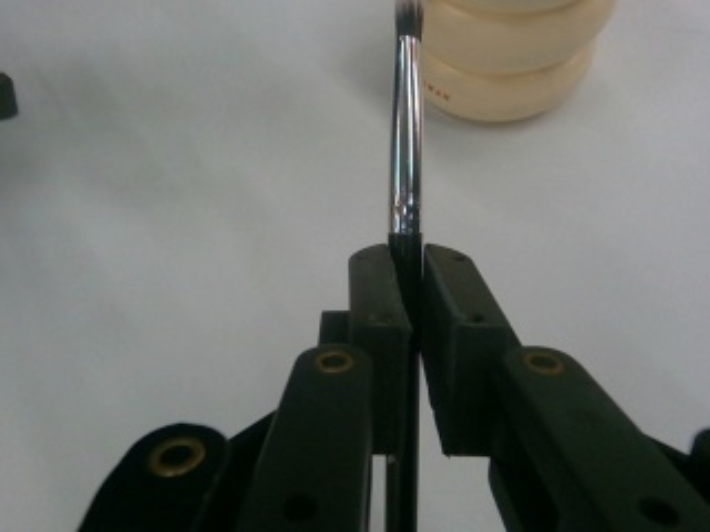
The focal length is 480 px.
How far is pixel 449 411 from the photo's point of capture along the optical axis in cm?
7.8

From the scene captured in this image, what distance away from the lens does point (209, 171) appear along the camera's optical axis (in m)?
0.263

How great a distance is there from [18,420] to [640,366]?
27.0 cm

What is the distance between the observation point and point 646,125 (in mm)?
247

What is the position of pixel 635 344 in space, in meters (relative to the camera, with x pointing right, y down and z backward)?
(0.118, 0.033, -0.201)

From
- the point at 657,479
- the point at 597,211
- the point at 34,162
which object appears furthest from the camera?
the point at 34,162

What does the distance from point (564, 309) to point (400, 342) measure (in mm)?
159

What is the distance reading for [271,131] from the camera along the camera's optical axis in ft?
0.890

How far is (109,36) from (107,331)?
0.209 metres

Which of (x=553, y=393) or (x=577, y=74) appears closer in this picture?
(x=553, y=393)

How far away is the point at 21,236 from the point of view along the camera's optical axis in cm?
25.8

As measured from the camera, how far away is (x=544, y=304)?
21.2cm

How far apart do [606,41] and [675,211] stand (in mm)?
116

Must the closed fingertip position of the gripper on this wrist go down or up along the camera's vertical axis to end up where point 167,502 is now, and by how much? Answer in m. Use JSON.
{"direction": "down", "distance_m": 0.018}

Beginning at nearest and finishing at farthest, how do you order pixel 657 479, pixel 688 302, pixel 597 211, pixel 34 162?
pixel 657 479, pixel 688 302, pixel 597 211, pixel 34 162

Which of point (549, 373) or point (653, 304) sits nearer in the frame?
point (549, 373)

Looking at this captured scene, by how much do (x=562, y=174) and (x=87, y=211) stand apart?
24.9cm

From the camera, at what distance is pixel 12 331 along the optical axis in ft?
0.769

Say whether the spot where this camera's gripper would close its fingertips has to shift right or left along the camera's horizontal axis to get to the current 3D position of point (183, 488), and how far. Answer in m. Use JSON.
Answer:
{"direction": "left", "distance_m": 0.029}

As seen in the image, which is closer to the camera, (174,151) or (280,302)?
(280,302)

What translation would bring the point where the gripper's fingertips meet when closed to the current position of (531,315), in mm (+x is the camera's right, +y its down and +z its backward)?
(67, 16, -99)

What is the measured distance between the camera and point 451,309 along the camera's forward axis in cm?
8.1

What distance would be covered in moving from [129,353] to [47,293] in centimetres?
5.9

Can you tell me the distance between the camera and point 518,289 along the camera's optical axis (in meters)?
0.216

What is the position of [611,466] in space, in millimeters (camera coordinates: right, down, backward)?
(28, 22, -51)

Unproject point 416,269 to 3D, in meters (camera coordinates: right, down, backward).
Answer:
(0.013, 0.001, -0.102)

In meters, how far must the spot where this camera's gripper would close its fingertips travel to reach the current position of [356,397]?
0.051
